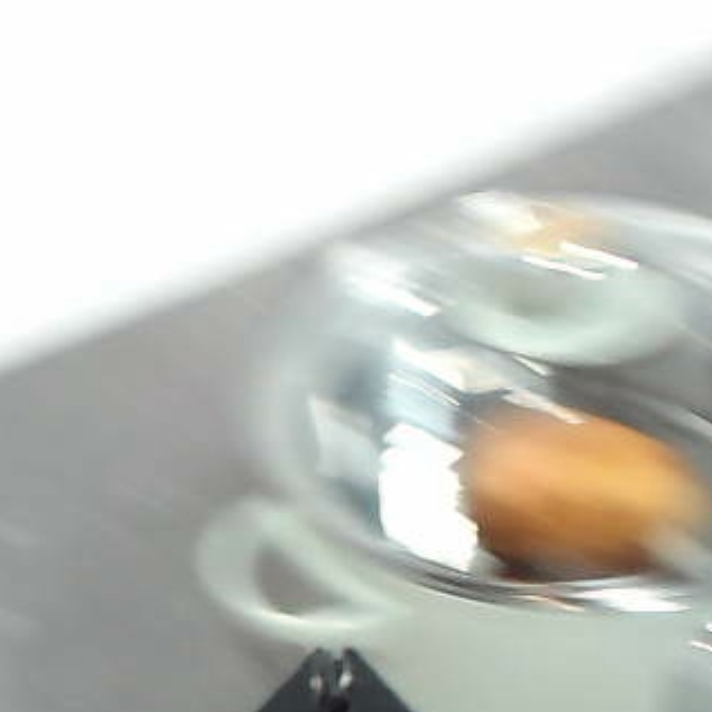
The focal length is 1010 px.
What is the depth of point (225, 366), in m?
0.695
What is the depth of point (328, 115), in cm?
78.8
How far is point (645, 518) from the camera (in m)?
0.390
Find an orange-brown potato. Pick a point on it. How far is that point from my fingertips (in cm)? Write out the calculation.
Where the fingertips would meet: pixel (332, 683), depth ≈ 13.3 cm
Orange-brown potato: pixel (581, 489), depth ≈ 39.2 cm
Forward = object depth - fingertip depth = 39.2 - 13.3 = 25.9 cm
Right of the fingertips ≈ 9.6 cm
Down from the fingertips ≈ -2.3 cm
Total distance = √(forward² + right² + down²) = √(25.9² + 9.6² + (-2.3)²) = 27.7 cm
